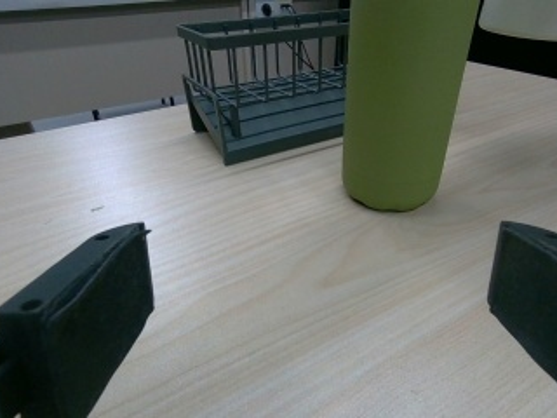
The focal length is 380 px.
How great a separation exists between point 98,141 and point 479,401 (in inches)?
15.19

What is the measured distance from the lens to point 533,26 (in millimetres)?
243

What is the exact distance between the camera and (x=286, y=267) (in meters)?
0.22

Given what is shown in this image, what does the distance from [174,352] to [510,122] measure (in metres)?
0.40

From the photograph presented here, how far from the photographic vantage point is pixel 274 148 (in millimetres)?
345

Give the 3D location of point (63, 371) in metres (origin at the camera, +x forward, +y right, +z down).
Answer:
(0.061, -0.034, 0.026)

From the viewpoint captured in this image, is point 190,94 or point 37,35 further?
point 37,35

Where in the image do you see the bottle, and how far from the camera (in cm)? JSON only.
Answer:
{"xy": [402, 105], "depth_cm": 21.5}

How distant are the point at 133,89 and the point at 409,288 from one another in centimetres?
154.8

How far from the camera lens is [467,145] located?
350 mm

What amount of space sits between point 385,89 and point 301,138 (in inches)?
5.78

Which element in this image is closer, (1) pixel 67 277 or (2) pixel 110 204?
(1) pixel 67 277

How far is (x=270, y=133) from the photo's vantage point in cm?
34.9

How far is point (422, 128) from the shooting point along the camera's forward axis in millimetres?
223

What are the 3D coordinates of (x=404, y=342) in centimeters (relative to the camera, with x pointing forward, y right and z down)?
(17.0, 5.8, 6.1)

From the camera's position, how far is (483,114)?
1.386 feet

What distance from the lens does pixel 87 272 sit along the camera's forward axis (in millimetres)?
70

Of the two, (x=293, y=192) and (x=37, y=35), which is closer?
(x=293, y=192)
